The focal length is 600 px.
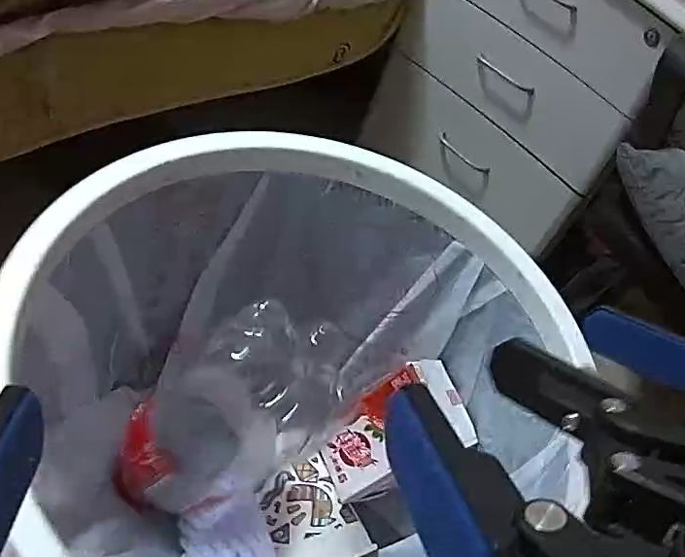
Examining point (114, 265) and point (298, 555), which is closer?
point (114, 265)

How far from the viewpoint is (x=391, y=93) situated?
93.0 centimetres

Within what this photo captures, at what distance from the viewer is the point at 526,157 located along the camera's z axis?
82.3cm

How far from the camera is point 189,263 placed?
0.955ft

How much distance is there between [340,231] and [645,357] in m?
0.157

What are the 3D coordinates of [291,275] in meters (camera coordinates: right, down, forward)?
(-0.027, -0.001, 0.310)

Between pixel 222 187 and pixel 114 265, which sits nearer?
pixel 114 265

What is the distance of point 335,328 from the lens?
0.325 m

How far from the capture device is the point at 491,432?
0.286 m

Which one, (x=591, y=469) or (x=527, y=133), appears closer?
(x=591, y=469)

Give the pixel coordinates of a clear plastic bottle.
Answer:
(230,406)

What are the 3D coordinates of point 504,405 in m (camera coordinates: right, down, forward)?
(0.080, 0.061, 0.279)

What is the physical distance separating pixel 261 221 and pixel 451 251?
0.093 meters

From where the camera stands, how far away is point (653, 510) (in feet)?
0.375

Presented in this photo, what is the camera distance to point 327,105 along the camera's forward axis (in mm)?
1110

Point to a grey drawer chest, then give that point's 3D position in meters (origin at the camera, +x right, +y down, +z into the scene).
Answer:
[531, 56], at (0.268, -0.289, 0.747)

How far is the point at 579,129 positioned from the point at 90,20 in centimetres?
61.6

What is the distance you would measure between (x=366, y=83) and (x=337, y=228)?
2.600 feet

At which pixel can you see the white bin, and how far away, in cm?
[65, 231], 20.0 cm

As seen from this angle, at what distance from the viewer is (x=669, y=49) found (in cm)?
56.2
